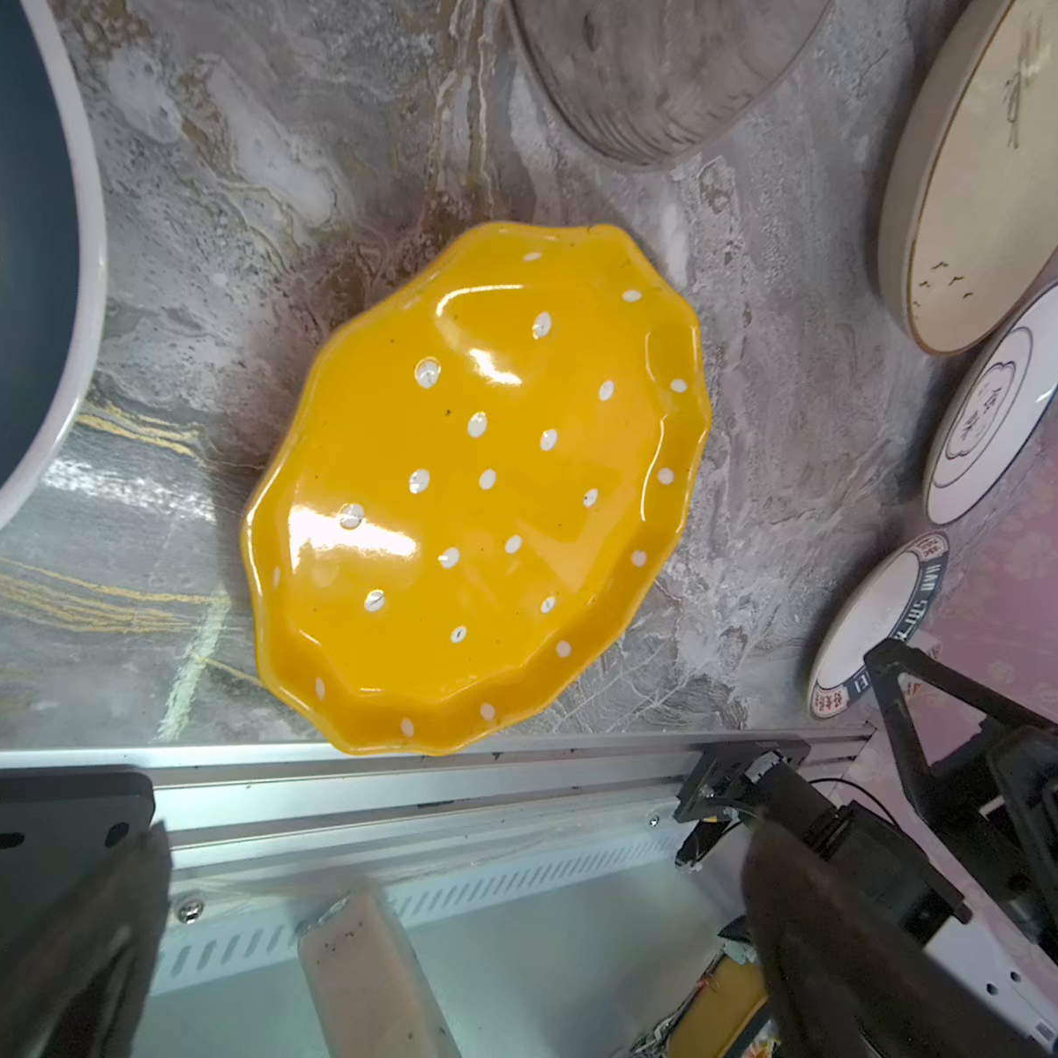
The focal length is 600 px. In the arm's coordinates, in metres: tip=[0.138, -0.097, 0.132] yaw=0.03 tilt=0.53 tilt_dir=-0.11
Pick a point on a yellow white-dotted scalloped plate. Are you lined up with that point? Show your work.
Yellow white-dotted scalloped plate: at (465, 516)
Spot straight below the gripper: (266, 537)
Gap right in the image: about 0.076 m
Gap up in the image: about -0.023 m, ignoring height (the point only appears above the landing spot because of the viewpoint)
Image right, in the arm's axes = (cos(yaw), sin(yaw)) = (cos(0.03), sin(0.03)) = (1.000, 0.030)
Image up, in the arm's axes = (-sin(yaw), cos(yaw)) = (-0.030, 1.000)
Move = gap right * image right + gap up * image up = 0.076 * (1.000, 0.030) + (-0.023) * (-0.030, 1.000) = (0.077, -0.021) m
New position = tip + move = (0.138, -0.097) + (0.077, -0.021) = (0.215, -0.118) m
Length of the move = sqrt(0.077^2 + (-0.021)^2) = 0.080 m
Lined up (within 0.02 m)? 0.080 >= 0.02, so no
